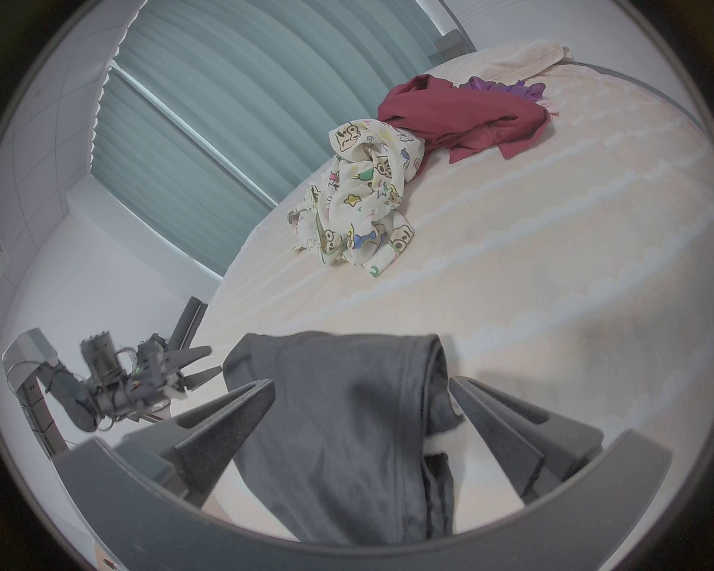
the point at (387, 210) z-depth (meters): 0.224
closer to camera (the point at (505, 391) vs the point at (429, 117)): point at (505, 391)
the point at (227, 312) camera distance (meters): 0.599
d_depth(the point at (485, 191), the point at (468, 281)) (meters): 0.032
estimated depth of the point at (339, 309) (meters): 0.220
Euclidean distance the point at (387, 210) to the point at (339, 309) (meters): 0.132
